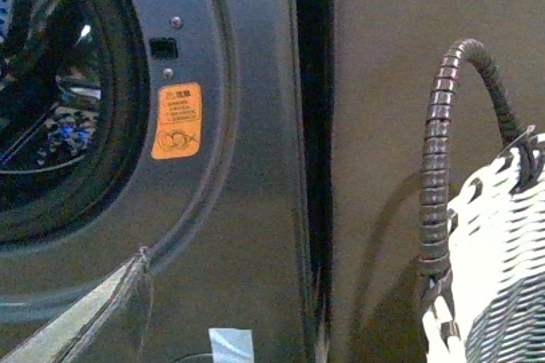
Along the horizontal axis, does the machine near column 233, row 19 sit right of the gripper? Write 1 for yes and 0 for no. 0
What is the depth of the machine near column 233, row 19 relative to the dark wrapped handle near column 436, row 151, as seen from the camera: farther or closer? farther
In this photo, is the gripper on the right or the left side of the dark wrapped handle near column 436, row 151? left
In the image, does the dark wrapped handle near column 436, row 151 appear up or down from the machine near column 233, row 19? down
